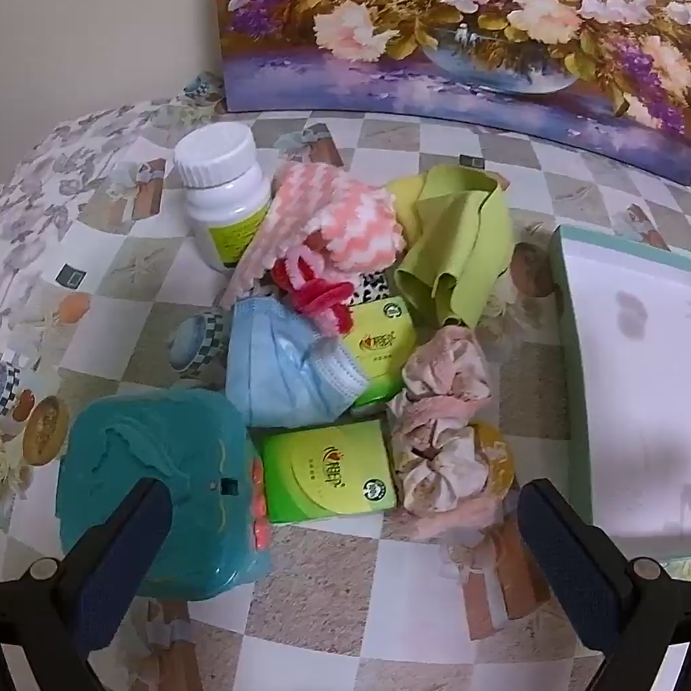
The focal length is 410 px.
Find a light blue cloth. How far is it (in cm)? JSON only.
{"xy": [285, 374], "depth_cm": 21.3}
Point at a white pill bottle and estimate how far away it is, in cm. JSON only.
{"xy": [227, 197], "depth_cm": 22.4}
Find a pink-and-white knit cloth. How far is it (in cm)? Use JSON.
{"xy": [323, 209], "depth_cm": 19.7}
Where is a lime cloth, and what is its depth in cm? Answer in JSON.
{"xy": [452, 212], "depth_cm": 23.6}
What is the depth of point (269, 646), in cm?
17.6
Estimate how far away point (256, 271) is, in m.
0.219
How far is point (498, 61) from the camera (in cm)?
31.7
